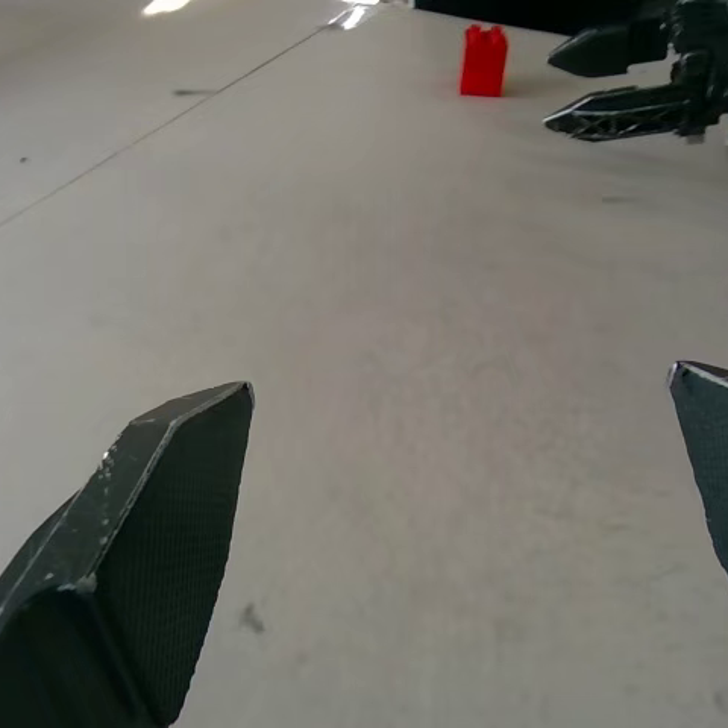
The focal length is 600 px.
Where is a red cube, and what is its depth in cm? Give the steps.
Pixel: (483, 61)
Opposite edges: (479, 96), (487, 28)
Apparent size = √((487 − 479)² + (96 − 28)²) = 68 px
Physical size ≈ 4.3 cm
Depth = focal length × physical size / apparent size = 600 × 4.3 / 68 = 37.9 cm
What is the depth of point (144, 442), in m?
0.071
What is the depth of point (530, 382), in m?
0.218
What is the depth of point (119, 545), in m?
0.061
